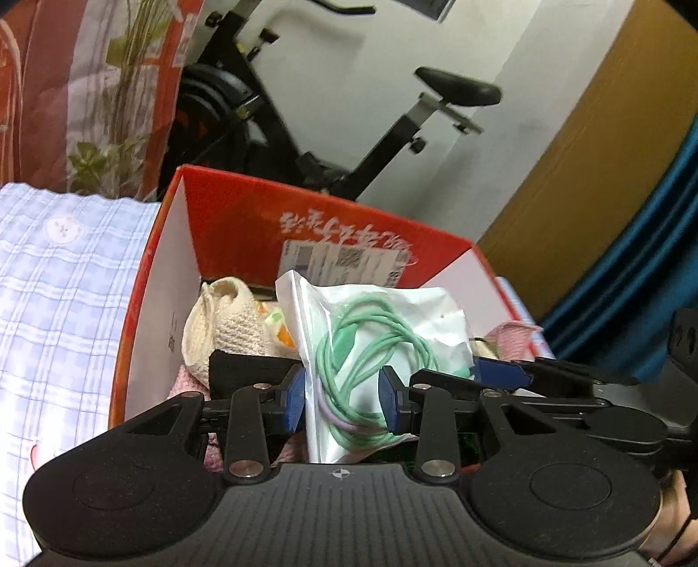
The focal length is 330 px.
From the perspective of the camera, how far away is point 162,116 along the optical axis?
640mm

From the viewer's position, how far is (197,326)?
0.17 metres

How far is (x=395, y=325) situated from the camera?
0.19 metres

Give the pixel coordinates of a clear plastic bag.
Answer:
(362, 332)

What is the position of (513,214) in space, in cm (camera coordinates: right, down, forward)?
(37.6, -18.2, 64.9)

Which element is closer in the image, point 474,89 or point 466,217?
point 474,89

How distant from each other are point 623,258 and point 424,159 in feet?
2.60

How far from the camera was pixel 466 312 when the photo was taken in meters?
0.32

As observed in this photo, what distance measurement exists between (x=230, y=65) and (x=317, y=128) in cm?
43.5

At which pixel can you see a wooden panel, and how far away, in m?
(567, 183), 0.561 m

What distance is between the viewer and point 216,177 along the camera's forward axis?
0.741 feet

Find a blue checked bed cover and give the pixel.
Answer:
(56, 297)

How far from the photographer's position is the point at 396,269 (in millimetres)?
343

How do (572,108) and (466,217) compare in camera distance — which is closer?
(572,108)

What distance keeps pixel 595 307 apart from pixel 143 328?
0.97 meters

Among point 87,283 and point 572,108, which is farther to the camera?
point 572,108

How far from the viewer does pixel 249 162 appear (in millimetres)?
927

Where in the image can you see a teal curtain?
(646, 284)

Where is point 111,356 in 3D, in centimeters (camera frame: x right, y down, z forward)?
(-19.3, 5.0, 21.7)

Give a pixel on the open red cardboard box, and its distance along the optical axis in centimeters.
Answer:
(244, 218), 25.9 centimeters

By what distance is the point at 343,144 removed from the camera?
1.11 meters

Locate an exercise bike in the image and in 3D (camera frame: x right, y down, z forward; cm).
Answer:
(393, 144), at (13.3, -42.5, 84.3)

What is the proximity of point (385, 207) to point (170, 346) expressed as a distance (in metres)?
1.21
